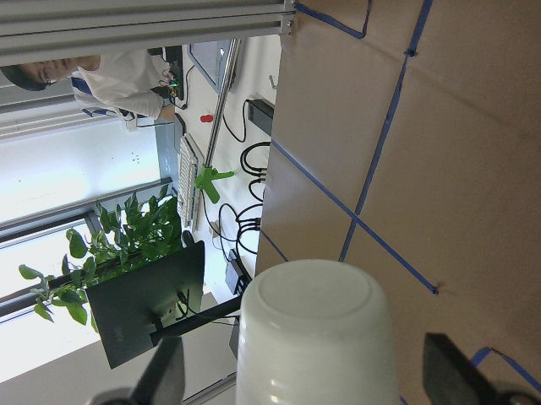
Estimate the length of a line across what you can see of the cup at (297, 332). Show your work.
Physical span ≈ 5.8 cm
Edge pixels: (239, 332), (391, 332)
Span in the image = 391 − 239 = 152 px
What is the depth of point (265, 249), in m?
0.914
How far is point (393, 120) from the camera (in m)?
0.487
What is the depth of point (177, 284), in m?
1.127
